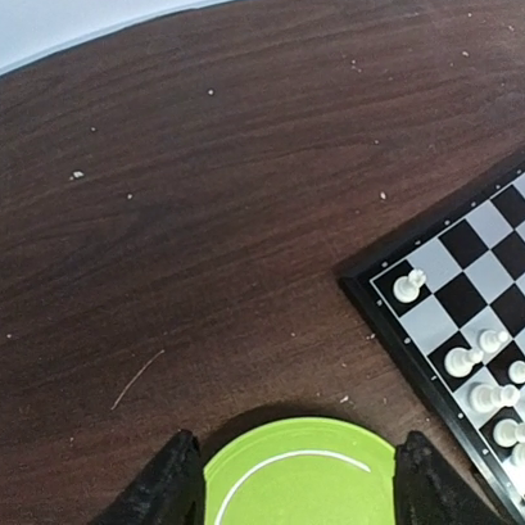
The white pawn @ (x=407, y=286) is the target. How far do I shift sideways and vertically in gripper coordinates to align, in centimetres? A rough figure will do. 7 to the right / 7 down
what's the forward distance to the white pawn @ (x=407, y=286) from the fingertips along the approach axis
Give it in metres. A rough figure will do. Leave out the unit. 0.18
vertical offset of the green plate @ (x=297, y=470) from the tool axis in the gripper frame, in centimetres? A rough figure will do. 15 down
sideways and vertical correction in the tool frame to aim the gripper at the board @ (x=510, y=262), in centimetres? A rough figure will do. 16 to the right / 6 down
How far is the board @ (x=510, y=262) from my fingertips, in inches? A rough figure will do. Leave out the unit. 11
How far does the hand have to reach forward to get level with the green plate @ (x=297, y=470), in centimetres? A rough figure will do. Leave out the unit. 9
